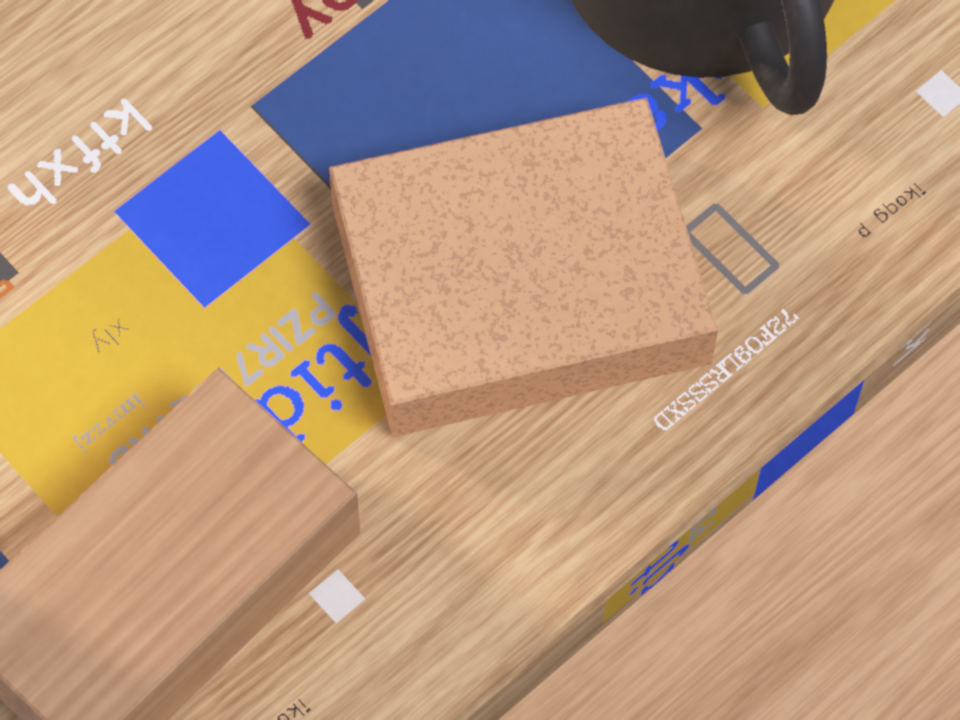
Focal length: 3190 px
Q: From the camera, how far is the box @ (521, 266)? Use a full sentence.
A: The z-distance from the camera to the box @ (521, 266) is 85.9cm.
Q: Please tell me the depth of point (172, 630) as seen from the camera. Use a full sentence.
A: In this image, the depth of point (172, 630) is roughly 81.0cm.
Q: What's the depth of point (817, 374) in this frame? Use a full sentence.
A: Seen from the camera, point (817, 374) lies at a depth of 87.4cm.
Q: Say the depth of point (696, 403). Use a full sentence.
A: Point (696, 403) appears at a camera distance of 87.1cm.
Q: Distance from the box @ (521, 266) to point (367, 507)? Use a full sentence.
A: The vector from point (367, 507) to the box @ (521, 266) has a length of 7.7cm.
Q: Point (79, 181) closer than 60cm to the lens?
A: Nope
